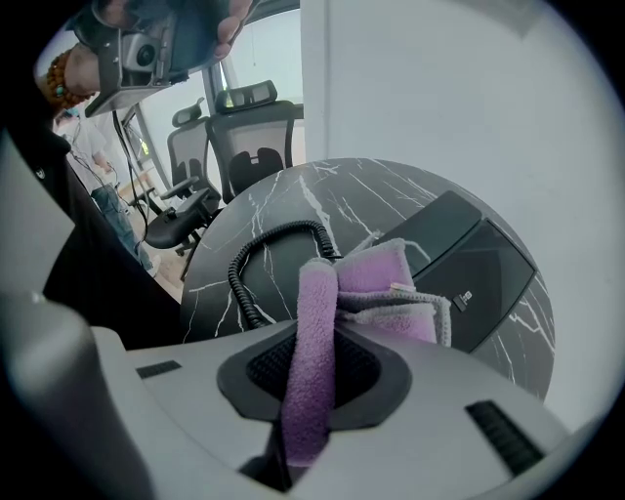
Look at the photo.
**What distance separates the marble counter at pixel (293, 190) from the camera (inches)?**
Around 12.6 inches.

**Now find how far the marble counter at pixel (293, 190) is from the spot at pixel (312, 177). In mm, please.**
Looks like 91 millimetres.

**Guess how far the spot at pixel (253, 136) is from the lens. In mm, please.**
684 millimetres from the camera.

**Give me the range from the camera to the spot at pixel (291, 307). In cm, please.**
I'd say 14.9 centimetres.

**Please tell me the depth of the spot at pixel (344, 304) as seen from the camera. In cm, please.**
It's about 10.7 centimetres away.

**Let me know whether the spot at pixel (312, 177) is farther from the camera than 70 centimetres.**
no

